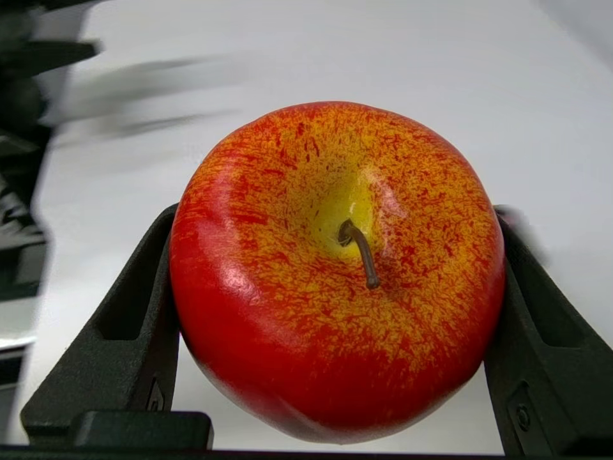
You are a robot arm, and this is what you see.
1. From this vantage point, how far off is the point at (264, 266)? Use inches.
Estimated at 3 inches.
2. The point at (254, 176) to the point at (481, 140), how far? Use inches.
Estimated: 15 inches.
3. Work out how far the point at (69, 181) is from the camera's viewpoint. Use inches.
Estimated at 15 inches.
4. For the log: distance between the point at (539, 20) and the point at (518, 60)? Use inches.
Approximately 5 inches.
5. What's the camera depth reading for the point at (254, 176)? Use inches.
4 inches or so.
6. What's the spatial distance between the point at (69, 181) and the point at (432, 108)? Use inches.
~15 inches
7. Camera-wise, the point at (481, 140) or the point at (518, 60), which is closer?
The point at (481, 140), I think.
